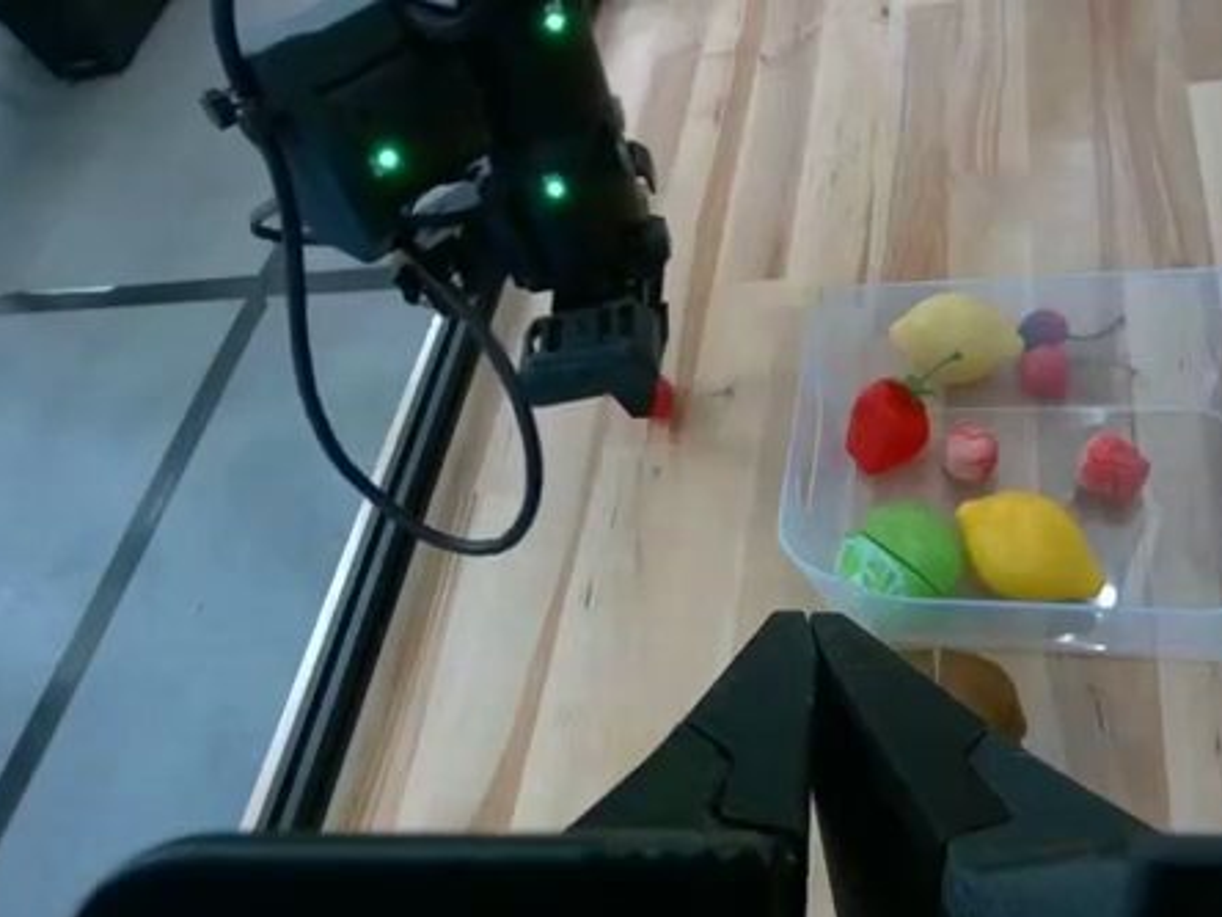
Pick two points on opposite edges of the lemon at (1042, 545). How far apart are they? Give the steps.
Actual size ≈ 4.9 cm
Edges: (964, 545), (1088, 545)
Size in the image = 1088 − 964 = 124 px
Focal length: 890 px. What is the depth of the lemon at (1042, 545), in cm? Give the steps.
Distance = focal length × actual size / size in the image = 890 × 4.9 / 124 = 35.2 cm
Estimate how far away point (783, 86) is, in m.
0.588
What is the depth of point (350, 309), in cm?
187.9
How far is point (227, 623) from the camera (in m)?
1.539
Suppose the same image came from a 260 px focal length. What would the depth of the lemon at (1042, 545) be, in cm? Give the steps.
Distance = focal length × actual size / size in the image = 260 × 4.9 / 124 = 10.3 cm
